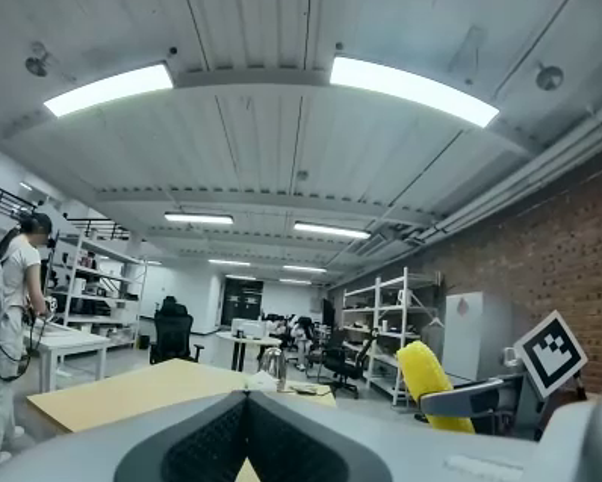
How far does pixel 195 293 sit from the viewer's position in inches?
194.08

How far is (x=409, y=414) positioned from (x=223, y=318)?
4516 millimetres

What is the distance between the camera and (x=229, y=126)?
7.015 ft

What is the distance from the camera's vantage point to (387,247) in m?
4.690

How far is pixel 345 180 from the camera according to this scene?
119.17 inches

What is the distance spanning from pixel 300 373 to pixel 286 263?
8.217ft

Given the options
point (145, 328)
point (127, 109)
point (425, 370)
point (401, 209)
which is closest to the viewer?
point (425, 370)

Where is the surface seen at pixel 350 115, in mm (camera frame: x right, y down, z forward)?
(474, -1134, 2052)

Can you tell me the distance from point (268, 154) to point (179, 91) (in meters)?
1.245

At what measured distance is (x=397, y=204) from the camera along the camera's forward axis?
3.479m

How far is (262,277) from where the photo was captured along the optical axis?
17.923 feet

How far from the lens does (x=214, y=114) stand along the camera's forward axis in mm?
1973

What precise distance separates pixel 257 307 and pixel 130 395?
510.4cm

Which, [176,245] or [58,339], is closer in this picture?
[58,339]

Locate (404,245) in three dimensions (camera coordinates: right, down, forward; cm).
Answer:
(202.3, 4.8, 450.6)

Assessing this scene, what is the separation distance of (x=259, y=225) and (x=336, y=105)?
3.007 m

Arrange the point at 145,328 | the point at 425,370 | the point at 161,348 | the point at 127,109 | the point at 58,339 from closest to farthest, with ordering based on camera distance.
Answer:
the point at 425,370, the point at 58,339, the point at 127,109, the point at 161,348, the point at 145,328

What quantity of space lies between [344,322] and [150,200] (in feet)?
16.083

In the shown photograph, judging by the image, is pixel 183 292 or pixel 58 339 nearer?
pixel 58 339

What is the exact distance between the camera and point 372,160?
8.647 feet

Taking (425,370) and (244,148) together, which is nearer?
(425,370)

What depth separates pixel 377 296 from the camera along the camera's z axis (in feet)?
13.628

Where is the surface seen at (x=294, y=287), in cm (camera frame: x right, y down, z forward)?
(-15.0, 118.4, 577.1)
